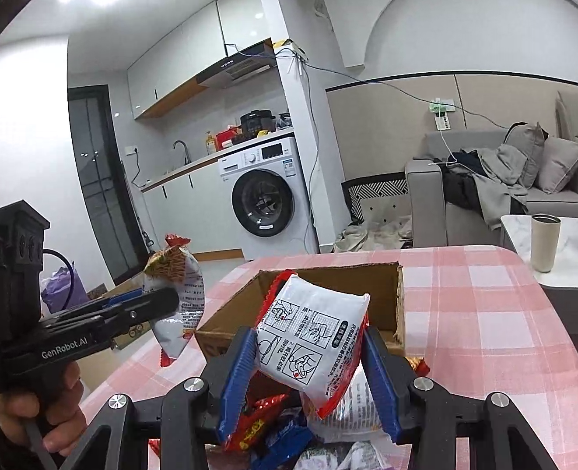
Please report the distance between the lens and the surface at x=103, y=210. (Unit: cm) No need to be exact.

approximately 258cm

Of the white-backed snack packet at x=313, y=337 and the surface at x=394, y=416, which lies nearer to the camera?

the surface at x=394, y=416

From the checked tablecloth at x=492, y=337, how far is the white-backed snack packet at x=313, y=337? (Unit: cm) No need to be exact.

approximately 33cm

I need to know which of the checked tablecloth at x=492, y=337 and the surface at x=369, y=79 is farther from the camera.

the surface at x=369, y=79

